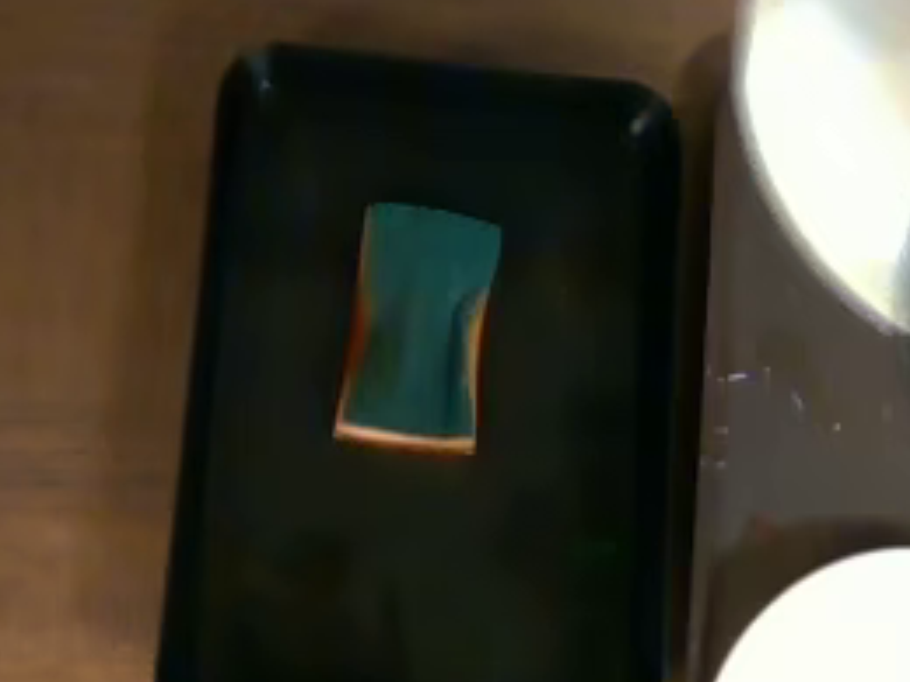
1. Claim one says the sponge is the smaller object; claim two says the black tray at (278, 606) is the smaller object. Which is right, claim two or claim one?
claim one
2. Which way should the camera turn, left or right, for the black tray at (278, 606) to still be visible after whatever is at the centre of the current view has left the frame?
left
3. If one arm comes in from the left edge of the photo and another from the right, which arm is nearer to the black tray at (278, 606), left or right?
left
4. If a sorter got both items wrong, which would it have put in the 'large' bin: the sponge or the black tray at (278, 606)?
the sponge
